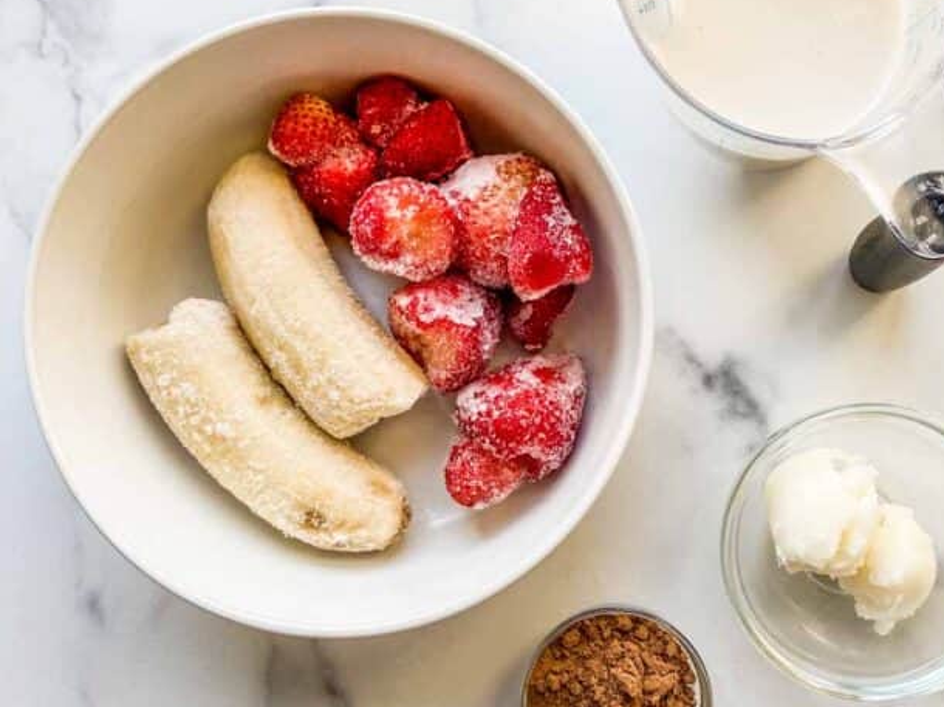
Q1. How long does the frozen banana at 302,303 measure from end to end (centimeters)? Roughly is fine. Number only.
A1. 9

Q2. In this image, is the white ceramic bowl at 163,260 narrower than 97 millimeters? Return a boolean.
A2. false

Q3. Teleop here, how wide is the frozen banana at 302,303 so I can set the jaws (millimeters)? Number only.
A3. 35

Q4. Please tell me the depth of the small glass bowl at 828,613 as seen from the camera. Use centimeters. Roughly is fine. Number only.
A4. 73

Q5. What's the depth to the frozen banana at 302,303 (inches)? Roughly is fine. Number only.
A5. 28

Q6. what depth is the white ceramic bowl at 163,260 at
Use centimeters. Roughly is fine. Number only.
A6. 72

